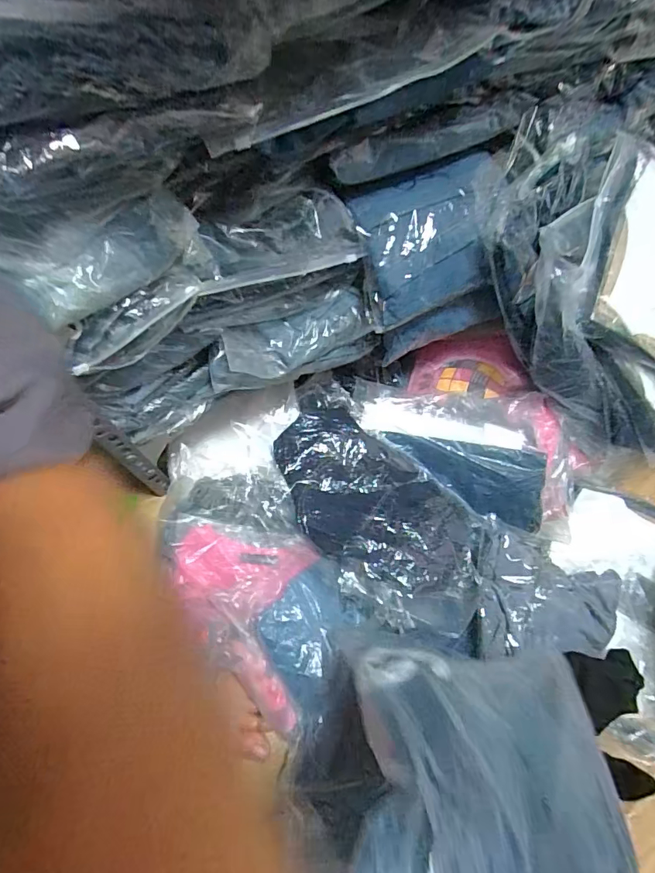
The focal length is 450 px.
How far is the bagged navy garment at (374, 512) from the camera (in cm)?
58.7
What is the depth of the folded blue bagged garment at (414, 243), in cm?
51.8
